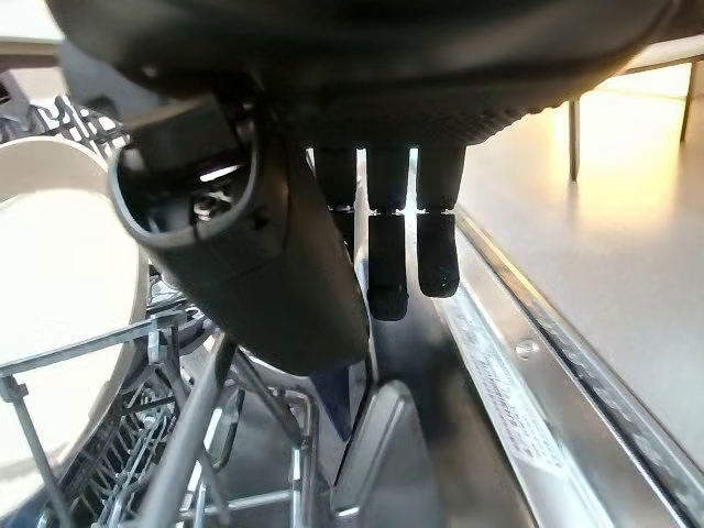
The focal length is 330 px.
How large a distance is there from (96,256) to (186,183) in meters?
0.190

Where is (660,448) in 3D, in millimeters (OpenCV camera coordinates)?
(120, 67, 128)

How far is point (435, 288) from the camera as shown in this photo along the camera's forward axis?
130mm

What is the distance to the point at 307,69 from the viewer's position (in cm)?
4.7

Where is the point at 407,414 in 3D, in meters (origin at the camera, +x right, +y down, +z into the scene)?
(0.024, 0.060, 0.144)

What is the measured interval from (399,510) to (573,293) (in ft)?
0.601

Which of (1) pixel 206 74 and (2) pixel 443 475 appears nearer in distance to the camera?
(1) pixel 206 74

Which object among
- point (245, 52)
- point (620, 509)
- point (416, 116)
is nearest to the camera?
point (245, 52)

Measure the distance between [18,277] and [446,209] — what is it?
0.245 metres

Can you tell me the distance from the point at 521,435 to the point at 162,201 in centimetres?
15.4

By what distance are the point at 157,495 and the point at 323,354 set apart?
42mm

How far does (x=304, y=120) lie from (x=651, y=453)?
171 mm

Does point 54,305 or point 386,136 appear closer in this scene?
point 386,136

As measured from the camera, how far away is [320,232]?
0.215 ft

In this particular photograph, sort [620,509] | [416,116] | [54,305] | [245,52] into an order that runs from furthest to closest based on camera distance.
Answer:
[54,305]
[620,509]
[416,116]
[245,52]

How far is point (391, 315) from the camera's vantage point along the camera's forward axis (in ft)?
0.421

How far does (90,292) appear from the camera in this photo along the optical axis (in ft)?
0.631

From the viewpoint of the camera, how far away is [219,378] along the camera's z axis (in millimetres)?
86

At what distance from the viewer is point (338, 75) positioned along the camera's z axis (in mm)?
49

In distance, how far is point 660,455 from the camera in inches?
4.93

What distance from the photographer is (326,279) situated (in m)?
0.069

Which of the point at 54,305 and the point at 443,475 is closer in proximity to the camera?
the point at 443,475

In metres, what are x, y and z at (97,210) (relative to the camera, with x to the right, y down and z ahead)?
(-0.153, -0.039, 0.200)
